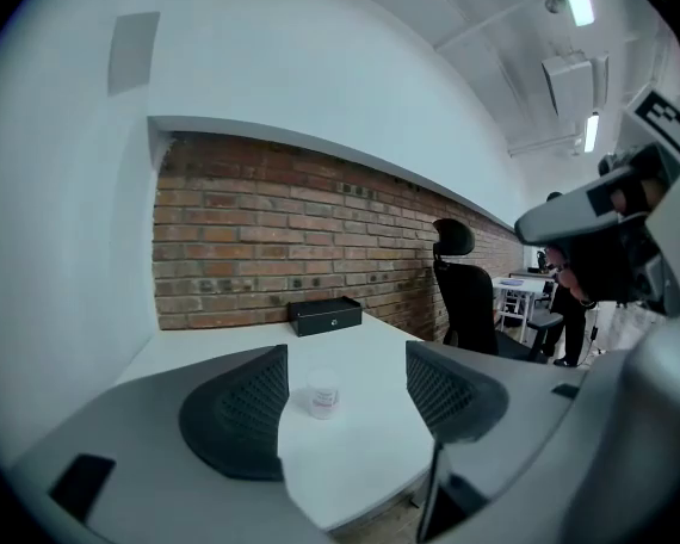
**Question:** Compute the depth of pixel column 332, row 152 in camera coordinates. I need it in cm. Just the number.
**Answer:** 61.7

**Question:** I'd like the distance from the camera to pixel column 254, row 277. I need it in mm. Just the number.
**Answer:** 608

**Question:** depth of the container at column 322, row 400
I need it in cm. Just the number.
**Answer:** 24.7

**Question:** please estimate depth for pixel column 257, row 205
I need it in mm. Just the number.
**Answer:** 588

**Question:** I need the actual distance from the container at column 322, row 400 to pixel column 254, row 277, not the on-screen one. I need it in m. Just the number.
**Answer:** 0.485

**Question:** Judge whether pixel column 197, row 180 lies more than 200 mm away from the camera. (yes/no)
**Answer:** yes

